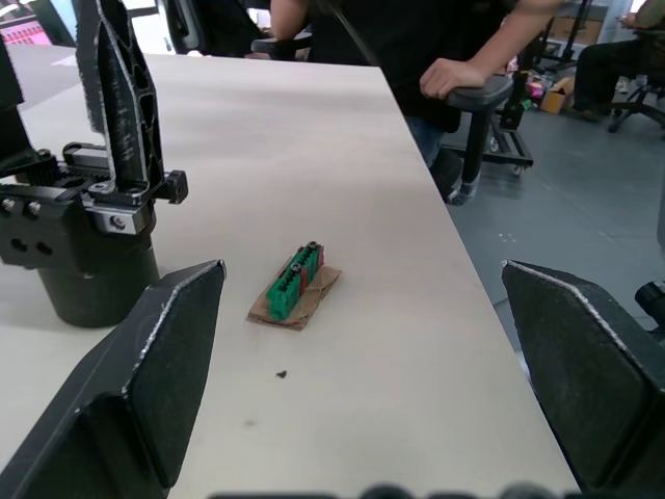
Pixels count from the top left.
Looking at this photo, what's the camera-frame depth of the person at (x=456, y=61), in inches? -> I'd say 31.9 inches.
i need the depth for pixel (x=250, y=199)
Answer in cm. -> Roughly 30.1 centimetres from the viewpoint.
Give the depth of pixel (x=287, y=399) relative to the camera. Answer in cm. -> Around 16.8 centimetres.
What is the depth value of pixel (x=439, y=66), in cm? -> It's about 81.1 centimetres away.
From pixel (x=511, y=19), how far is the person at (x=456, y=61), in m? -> Straight line: 0.130 metres.
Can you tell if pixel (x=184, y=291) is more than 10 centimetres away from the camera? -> no
